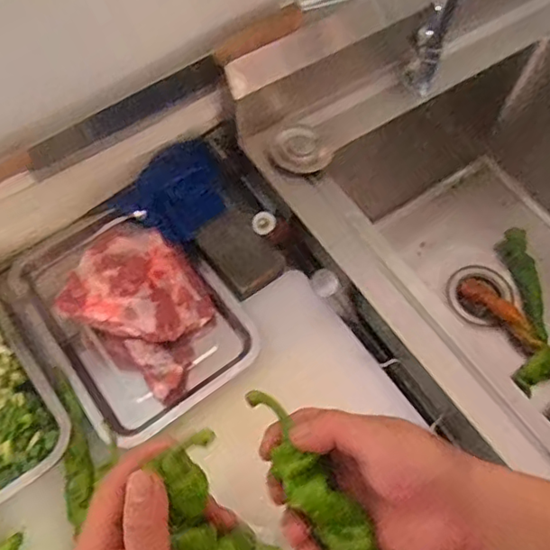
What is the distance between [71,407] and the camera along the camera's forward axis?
64.3cm

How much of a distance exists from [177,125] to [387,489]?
1.868 feet

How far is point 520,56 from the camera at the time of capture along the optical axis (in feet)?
3.134

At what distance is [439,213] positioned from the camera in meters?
1.080

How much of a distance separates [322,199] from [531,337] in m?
0.455

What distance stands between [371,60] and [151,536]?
0.812m

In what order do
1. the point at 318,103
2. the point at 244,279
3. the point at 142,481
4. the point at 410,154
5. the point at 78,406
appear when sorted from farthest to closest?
the point at 318,103
the point at 410,154
the point at 244,279
the point at 78,406
the point at 142,481

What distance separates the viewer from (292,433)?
1.269ft

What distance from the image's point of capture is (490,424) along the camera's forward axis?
609 mm

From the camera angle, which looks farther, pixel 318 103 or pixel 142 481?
pixel 318 103

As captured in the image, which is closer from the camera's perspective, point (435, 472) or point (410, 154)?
point (435, 472)

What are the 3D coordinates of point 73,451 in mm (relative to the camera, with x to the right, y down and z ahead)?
(-216, 189, 622)

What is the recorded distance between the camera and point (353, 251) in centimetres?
70.5

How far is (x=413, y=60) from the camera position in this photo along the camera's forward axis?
0.837 metres

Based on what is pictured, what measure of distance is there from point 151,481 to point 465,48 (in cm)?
94.0

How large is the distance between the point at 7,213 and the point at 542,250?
890mm

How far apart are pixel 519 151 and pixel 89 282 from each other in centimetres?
85.7

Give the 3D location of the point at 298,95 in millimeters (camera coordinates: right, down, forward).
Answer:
(44, -333, 1076)

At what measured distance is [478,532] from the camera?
34.2 centimetres

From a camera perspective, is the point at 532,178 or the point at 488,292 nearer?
the point at 488,292

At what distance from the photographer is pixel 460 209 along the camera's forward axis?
1.076 metres

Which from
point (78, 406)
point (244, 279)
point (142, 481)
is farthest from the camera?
point (244, 279)

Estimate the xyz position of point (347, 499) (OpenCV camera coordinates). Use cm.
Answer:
(4.7, 14.6, 37.7)
